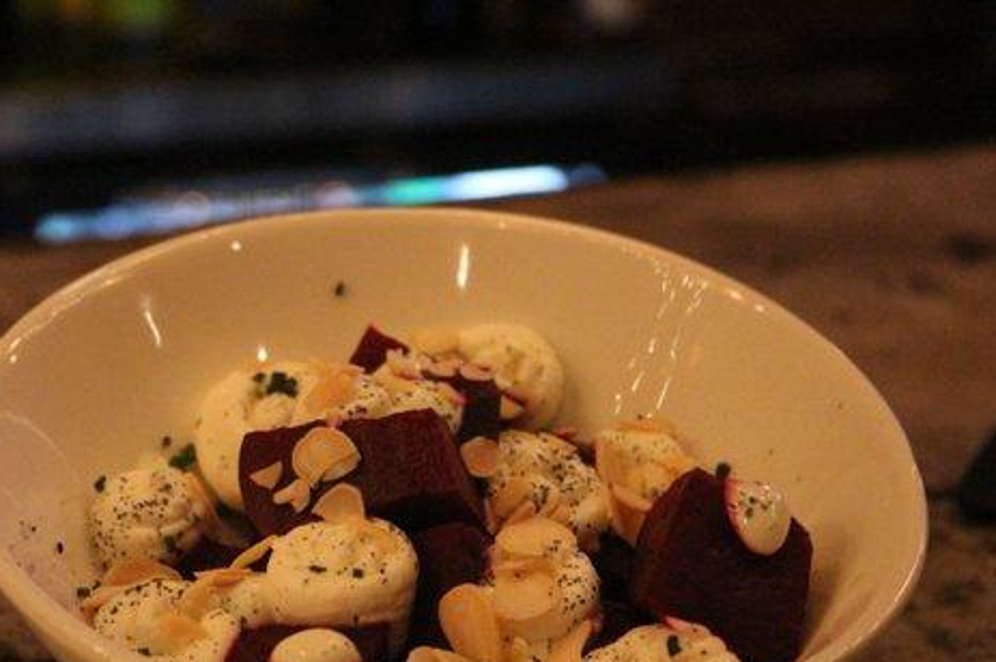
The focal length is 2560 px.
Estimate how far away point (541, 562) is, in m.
0.427
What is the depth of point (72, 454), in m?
0.465
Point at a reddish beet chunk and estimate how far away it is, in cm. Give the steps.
Pixel: (381, 476)
Opposite edges: (239, 473), (470, 476)
Size in the image = √((470 - 239)² + (476 - 473)²) = 231 px
Real size ≈ 3.9 cm
Depth = focal length · real size / size in the image = 2560 · 3.9 / 231 = 43.2 cm
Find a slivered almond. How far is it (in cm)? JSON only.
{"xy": [472, 624], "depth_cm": 41.5}
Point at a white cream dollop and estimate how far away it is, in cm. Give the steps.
Pixel: (332, 579)
Opposite edges: (224, 596), (416, 568)
Size in the image = √((416 - 224)² + (596 - 568)²) = 194 px
Real size ≈ 3.1 cm
Depth = focal length · real size / size in the image = 2560 · 3.1 / 194 = 40.9 cm
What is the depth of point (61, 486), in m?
0.456
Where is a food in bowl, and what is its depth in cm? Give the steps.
Pixel: (446, 542)
Opposite edges: (91, 516), (807, 581)
Size in the image = √((807 - 91)² + (581 - 516)²) = 719 px
Real size ≈ 12.0 cm
Depth = focal length · real size / size in the image = 2560 · 12.0 / 719 = 42.7 cm
